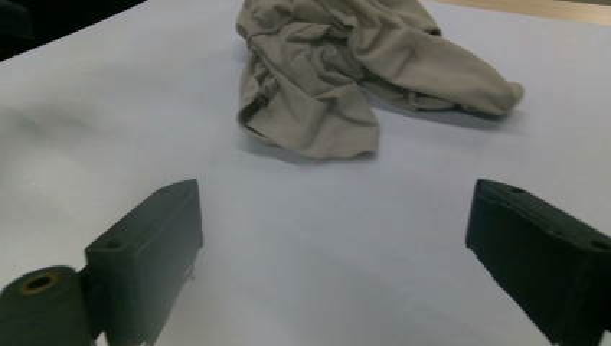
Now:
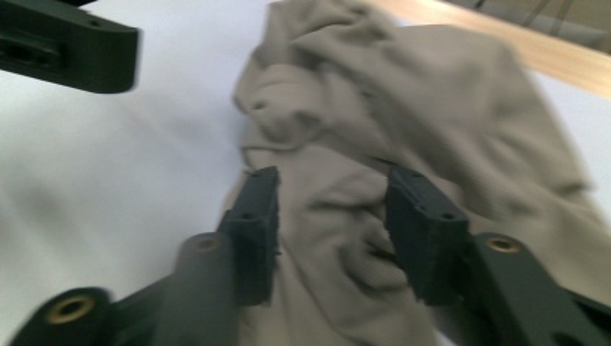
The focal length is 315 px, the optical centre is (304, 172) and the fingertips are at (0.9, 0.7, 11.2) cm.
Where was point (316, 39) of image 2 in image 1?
out of view
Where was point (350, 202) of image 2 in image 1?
[309, 37]
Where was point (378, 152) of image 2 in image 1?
[321, 18]
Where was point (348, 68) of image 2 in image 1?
out of view
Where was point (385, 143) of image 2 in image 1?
[323, 10]
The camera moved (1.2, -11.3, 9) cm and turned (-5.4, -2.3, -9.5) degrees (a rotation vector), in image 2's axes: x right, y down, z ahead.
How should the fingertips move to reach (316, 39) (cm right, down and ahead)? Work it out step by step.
In image 1: out of view, so can't triangulate
Depth ≈ 12.9 cm
Right of the camera = (x − centre x) × depth / focal length = (316 − 304) × 12.9 / 315 = 0.5 cm
Down from the camera = (y − centre y) × depth / focal length = (39 − 172) × 12.9 / 315 = -5.4 cm
Offset = (right, down, depth) − fingertips = (0.5, -5.4, 12.9) − (0.9, 0.7, 11.2) = (-0.4, -6.1, 1.7) cm
If I closed now, would that point be between the fingertips? no
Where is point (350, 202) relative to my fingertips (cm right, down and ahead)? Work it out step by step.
In image 1: (309, 37)
Lens distortion: small
Without the rotation = (309, 37) rotated by (5.4, 2.3, 9.5) degrees = (348, 4)
Disparity in y = 4 − 202 = -198 px
Pixels from centre = 4 − 172 = -168 px
Depth = (focal length × move down − pixels from centre × move ahead) / disparity = (315 × (-11.3) − (-168) × 9) / (-198) = (-3559.5 − (-1512)) / (-198) = -2047.5 / (-198) = 10.3 cm
Right of the camera = (x − centre x) × depth / focal length = (350 − 304) × 10.3 / 315 = 1.5 cm
Down from the camera = (y − centre y) × depth / focal length = (202 − 172) × 10.3 / 315 = 1.0 cm
Offset = (right, down, depth) − fingertips = (1.5, 1.0, 10.3) − (0.9, 0.7, 11.2) = (0.6, 0.3, -0.9) cm
If I closed now, would that point be between the fingertips? yes
